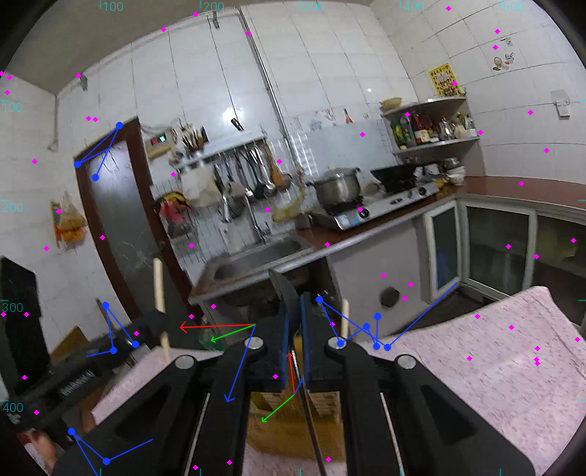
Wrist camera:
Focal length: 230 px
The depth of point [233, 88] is 1.2 m.
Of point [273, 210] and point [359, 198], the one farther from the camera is point [273, 210].
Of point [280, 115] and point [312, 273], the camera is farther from point [280, 115].
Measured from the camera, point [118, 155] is 1.1 m away.
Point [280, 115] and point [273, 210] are 0.6 m apart.
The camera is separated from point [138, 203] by 1.2 m.
